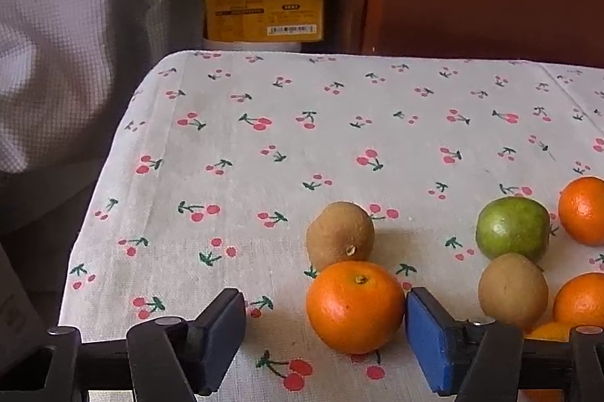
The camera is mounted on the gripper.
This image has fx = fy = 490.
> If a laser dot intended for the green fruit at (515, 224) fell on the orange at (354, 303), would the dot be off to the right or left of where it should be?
left
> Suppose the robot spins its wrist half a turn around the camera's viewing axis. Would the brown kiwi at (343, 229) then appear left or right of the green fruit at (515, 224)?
right
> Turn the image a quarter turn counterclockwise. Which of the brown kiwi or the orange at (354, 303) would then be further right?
the orange
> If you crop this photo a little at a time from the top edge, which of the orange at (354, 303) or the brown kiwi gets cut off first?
the brown kiwi
